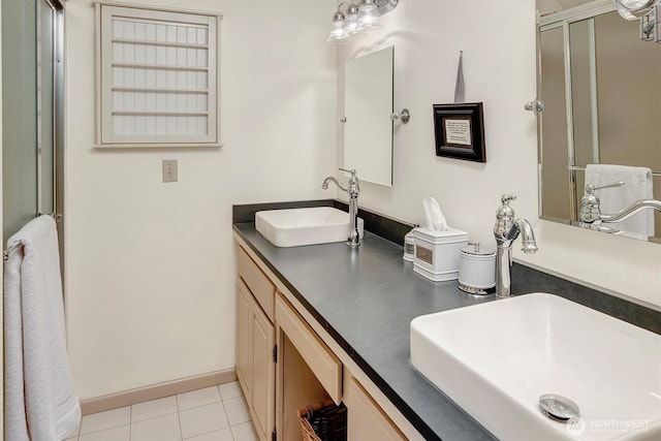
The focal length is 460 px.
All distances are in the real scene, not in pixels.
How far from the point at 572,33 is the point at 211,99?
163 cm

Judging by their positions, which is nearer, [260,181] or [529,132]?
[529,132]

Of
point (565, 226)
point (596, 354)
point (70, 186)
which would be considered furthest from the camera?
point (70, 186)

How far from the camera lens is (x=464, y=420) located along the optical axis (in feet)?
2.52

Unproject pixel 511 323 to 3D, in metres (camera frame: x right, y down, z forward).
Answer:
(0.44, 0.25, 1.11)

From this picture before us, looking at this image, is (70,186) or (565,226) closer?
(565,226)

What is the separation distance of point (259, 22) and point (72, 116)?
3.29ft

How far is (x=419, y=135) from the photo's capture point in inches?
72.4

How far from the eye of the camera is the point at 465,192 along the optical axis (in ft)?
5.25

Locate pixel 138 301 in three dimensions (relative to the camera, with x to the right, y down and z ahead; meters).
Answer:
(-0.95, 0.40, 2.28)

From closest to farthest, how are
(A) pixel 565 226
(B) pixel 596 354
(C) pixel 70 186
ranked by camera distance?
(B) pixel 596 354, (A) pixel 565 226, (C) pixel 70 186

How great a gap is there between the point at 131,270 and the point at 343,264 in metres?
1.16

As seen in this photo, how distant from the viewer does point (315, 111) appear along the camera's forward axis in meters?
2.51

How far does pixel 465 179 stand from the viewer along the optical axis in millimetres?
1599

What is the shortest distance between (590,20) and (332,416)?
1492 millimetres

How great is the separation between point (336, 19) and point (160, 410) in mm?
2072

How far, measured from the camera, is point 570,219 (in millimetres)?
1189

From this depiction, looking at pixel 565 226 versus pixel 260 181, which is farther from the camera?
pixel 260 181

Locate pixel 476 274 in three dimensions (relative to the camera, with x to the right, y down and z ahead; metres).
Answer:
(0.43, 0.16, 1.36)

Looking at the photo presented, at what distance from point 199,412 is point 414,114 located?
173 cm

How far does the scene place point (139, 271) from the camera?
2.26 m

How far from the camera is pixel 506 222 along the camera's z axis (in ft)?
4.16

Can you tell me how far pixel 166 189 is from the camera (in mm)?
2258
